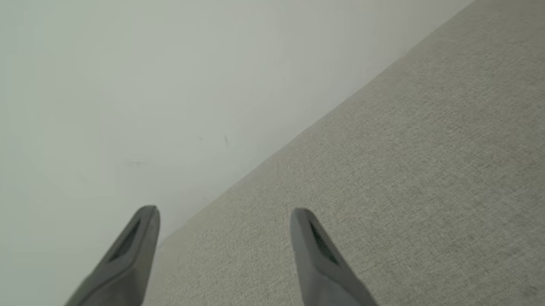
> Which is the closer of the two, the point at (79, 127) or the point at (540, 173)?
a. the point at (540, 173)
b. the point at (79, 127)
a. the point at (540, 173)
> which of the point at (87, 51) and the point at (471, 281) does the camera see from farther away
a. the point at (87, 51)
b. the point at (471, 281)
a. the point at (87, 51)
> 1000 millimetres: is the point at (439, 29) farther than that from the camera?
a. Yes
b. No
b. No
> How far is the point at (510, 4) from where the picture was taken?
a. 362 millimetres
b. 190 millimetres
a. 362 millimetres
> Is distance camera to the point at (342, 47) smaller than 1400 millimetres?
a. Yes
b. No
a. Yes
